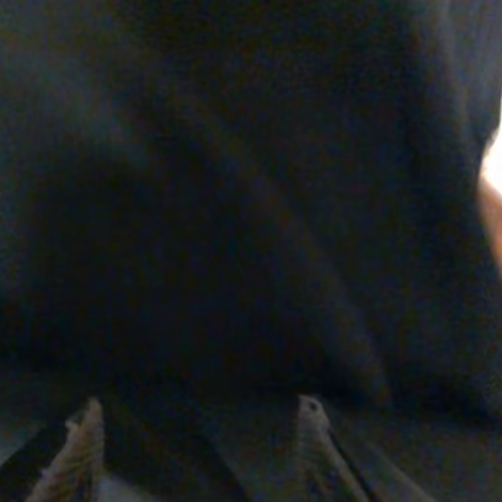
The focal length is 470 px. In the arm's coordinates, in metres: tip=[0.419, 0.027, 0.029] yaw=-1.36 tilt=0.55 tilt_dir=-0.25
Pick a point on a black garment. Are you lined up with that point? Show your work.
Black garment: pixel (86, 195)
Going straight down, the gripper lands at: (164, 392)
Offset right in the picture ≈ -0.022 m
Offset up in the picture ≈ 0.054 m
Picture right, in the arm's axes = (cos(yaw), sin(yaw)) = (cos(-1.36), sin(-1.36)) = (0.209, -0.978)
Picture up, in the arm's axes = (-sin(yaw), cos(yaw)) = (0.978, 0.209)
Move = offset right * picture right + offset up * picture up = -0.022 * (0.209, -0.978) + 0.054 * (0.978, 0.209) = (0.048, 0.033) m
Goal = tip + move = (0.419, 0.027) + (0.048, 0.033) = (0.467, 0.060) m
Length of the move = sqrt(0.048^2 + 0.033^2) = 0.058 m
Lined up (within 0.02 m)? 0.058 >= 0.02, so no
